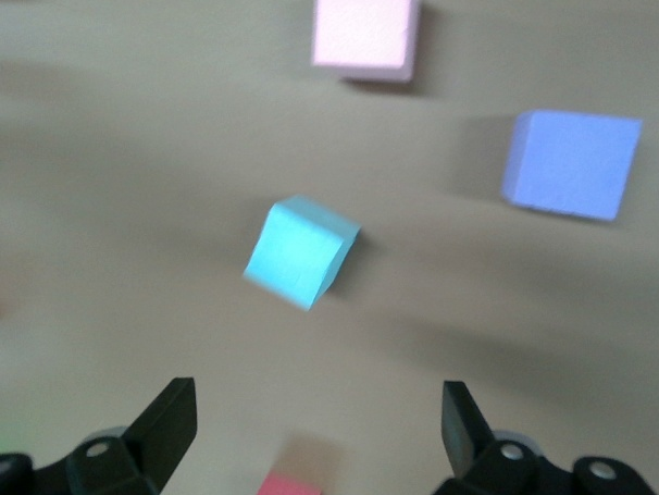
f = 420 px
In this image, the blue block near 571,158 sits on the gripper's right.
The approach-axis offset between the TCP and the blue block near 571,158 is 0.10 m.
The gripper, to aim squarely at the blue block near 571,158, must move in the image up.
